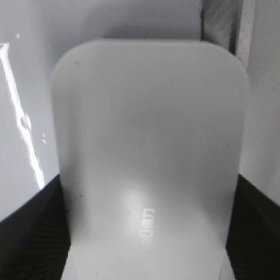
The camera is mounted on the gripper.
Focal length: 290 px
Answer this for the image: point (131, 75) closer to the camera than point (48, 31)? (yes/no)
Yes
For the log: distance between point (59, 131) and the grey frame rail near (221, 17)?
7.1 centimetres
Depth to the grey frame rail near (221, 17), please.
10.3 centimetres
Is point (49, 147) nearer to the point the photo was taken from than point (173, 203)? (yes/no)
No
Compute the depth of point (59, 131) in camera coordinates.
9.9 centimetres
